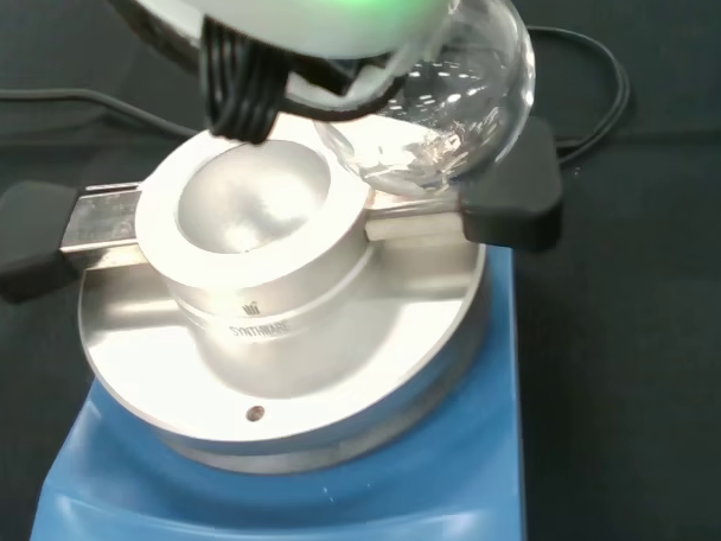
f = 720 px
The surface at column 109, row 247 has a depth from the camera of twenty-four centimetres.
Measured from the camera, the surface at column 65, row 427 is thirty-three centimetres away.
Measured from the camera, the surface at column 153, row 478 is twenty-four centimetres away.
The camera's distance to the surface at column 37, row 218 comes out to twenty-five centimetres.
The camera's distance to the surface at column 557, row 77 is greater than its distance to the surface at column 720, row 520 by sixteen centimetres.
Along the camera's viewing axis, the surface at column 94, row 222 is twenty-five centimetres out.
